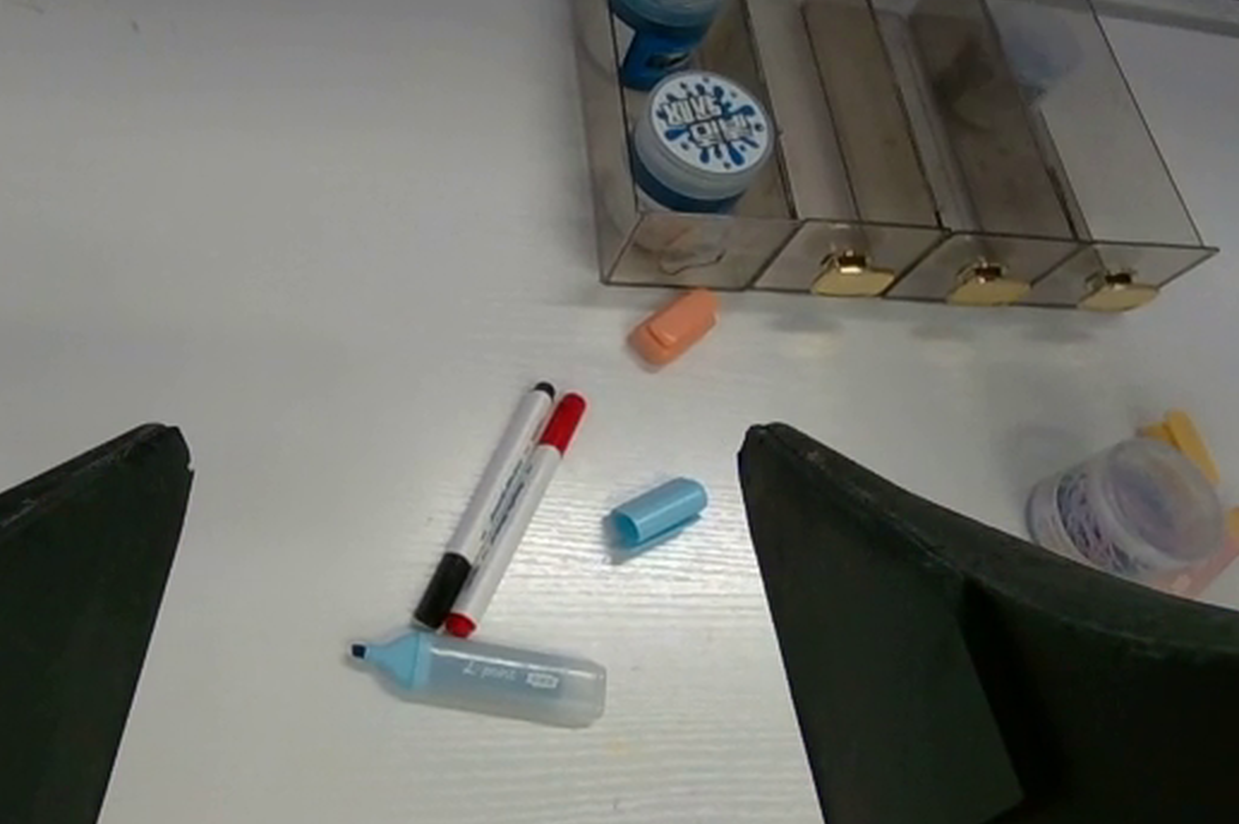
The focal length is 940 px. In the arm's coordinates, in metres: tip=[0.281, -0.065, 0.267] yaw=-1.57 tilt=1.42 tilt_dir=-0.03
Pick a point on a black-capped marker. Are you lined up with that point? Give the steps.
Black-capped marker: at (487, 513)
Going straight down, the gripper lands at: (363, 702)
Error right in the picture: about 0.046 m
Error up in the picture: about 0.076 m
Picture right, in the arm's axes = (cos(yaw), sin(yaw)) = (cos(-1.57), sin(-1.57)) = (0.001, -1.000)
Picture up, in the arm's axes = (-sin(yaw), cos(yaw)) = (1.000, 0.001)
Move = error right * picture right + error up * picture up = 0.046 * (0.001, -1.000) + 0.076 * (1.000, 0.001) = (0.076, -0.046) m
Goal = tip + move = (0.281, -0.065) + (0.076, -0.046) = (0.357, -0.111) m
Distance to move = sqrt(0.076^2 + (-0.046)^2) = 0.089 m
Lined up (within 0.02 m)? 0.089 >= 0.02, so no
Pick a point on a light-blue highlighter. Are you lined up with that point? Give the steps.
Light-blue highlighter: at (497, 676)
Going straight down, the gripper lands at: (363, 702)
Error right in the picture: about 0.050 m
Error up in the picture: about 0.009 m
Picture right, in the arm's axes = (cos(yaw), sin(yaw)) = (cos(-1.57), sin(-1.57)) = (0.001, -1.000)
Picture up, in the arm's axes = (-sin(yaw), cos(yaw)) = (1.000, 0.001)
Move = error right * picture right + error up * picture up = 0.050 * (0.001, -1.000) + 0.009 * (1.000, 0.001) = (0.009, -0.050) m
Goal = tip + move = (0.281, -0.065) + (0.009, -0.050) = (0.290, -0.115) m
Distance to move = sqrt(0.009^2 + (-0.050)^2) = 0.051 m
Lined up (within 0.02 m)? 0.051 >= 0.02, so no
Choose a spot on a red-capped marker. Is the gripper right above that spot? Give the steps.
Red-capped marker: at (535, 489)
Going straight down, the gripper lands at: (363, 702)
Error right in the picture: about 0.068 m
Error up in the picture: about 0.088 m
Picture right, in the arm's axes = (cos(yaw), sin(yaw)) = (cos(-1.57), sin(-1.57)) = (0.001, -1.000)
Picture up, in the arm's axes = (-sin(yaw), cos(yaw)) = (1.000, 0.001)
Move = error right * picture right + error up * picture up = 0.068 * (0.001, -1.000) + 0.088 * (1.000, 0.001) = (0.088, -0.068) m
Goal = tip + move = (0.281, -0.065) + (0.088, -0.068) = (0.369, -0.133) m
Distance to move = sqrt(0.088^2 + (-0.068)^2) = 0.111 m
Lined up (within 0.02 m)? 0.111 >= 0.02, so no
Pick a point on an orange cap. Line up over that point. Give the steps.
Orange cap: at (674, 324)
Going straight down, the gripper lands at: (363, 702)
Error right in the picture: about 0.136 m
Error up in the picture: about 0.173 m
Picture right, in the arm's axes = (cos(yaw), sin(yaw)) = (cos(-1.57), sin(-1.57)) = (0.001, -1.000)
Picture up, in the arm's axes = (-sin(yaw), cos(yaw)) = (1.000, 0.001)
Move = error right * picture right + error up * picture up = 0.136 * (0.001, -1.000) + 0.173 * (1.000, 0.001) = (0.173, -0.136) m
Goal = tip + move = (0.281, -0.065) + (0.173, -0.136) = (0.454, -0.201) m
Distance to move = sqrt(0.173^2 + (-0.136)^2) = 0.220 m
Lined up before moving (within 0.02 m)? 0.220 >= 0.02, so no
